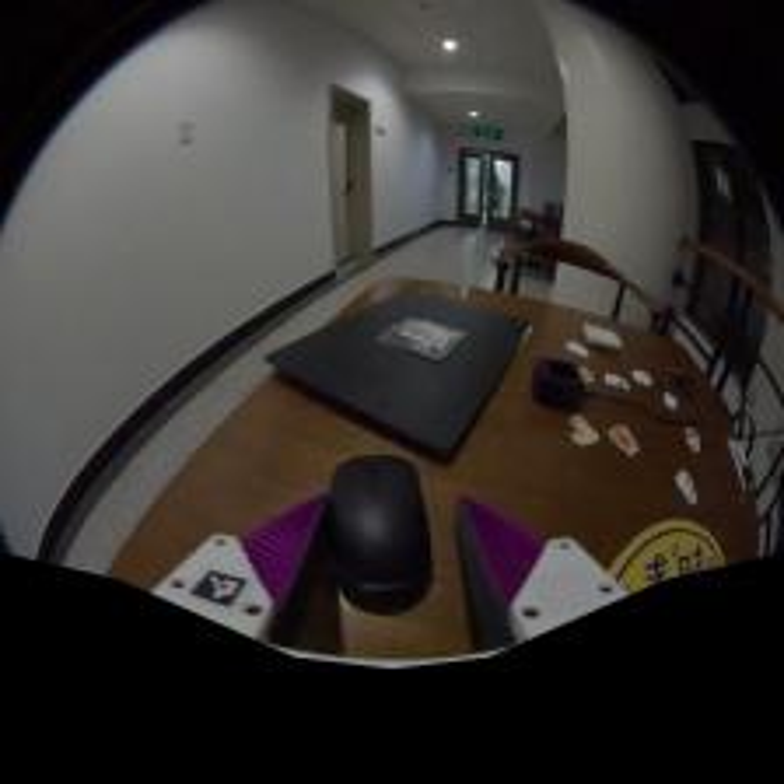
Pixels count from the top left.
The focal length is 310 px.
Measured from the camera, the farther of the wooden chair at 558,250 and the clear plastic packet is the wooden chair.
